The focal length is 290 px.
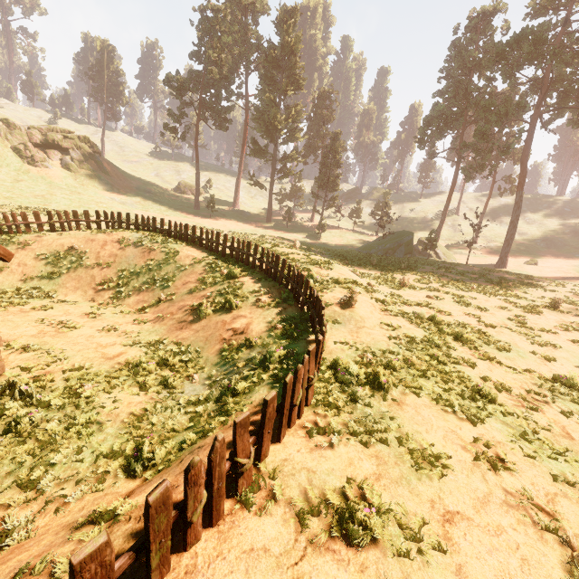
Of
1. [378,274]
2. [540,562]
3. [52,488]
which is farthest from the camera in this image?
[378,274]

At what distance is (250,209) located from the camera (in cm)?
6309

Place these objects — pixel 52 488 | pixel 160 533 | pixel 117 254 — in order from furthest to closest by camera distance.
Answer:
1. pixel 117 254
2. pixel 52 488
3. pixel 160 533

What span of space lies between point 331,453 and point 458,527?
6.36 ft

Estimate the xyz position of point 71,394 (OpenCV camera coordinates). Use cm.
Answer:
(-563, 272, 746)

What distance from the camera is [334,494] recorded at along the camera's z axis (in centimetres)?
423

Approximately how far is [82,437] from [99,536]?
495 cm

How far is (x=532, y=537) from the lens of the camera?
4027 mm

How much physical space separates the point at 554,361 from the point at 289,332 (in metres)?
9.88

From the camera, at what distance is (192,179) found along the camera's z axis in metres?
71.9

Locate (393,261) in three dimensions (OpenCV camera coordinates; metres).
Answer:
(10.75, -2.86, 30.03)

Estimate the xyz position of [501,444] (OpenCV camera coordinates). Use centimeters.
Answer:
(427, 312, 582)

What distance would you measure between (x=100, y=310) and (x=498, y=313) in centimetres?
2015

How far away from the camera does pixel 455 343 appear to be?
36.2 feet

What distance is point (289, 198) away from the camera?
62000mm

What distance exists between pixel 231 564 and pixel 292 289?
987 cm

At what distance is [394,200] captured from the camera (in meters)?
79.3

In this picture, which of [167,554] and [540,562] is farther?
[540,562]

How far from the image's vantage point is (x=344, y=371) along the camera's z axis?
740 cm

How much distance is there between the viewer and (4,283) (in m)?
14.4

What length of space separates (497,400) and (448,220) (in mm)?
68875

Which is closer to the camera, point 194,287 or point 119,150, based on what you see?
point 194,287
